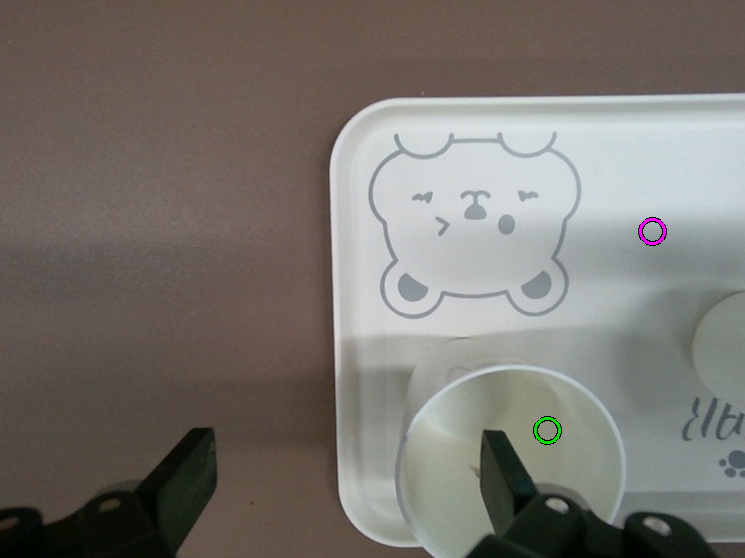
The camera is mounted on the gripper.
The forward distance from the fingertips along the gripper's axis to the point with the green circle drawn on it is 3.9 cm.
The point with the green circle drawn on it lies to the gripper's right.
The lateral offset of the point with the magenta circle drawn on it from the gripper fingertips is 14.8 cm to the right.
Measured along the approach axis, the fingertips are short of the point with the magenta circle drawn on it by 6.6 cm.
